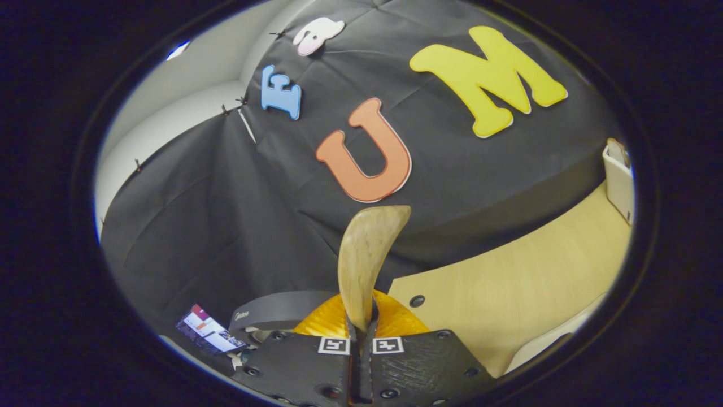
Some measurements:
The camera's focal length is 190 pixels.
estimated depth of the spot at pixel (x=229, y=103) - 739 mm
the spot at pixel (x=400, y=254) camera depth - 790 mm
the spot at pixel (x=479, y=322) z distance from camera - 318 mm
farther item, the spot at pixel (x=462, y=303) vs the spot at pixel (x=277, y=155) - The spot at pixel (x=277, y=155)
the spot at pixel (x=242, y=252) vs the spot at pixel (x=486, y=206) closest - The spot at pixel (x=486, y=206)
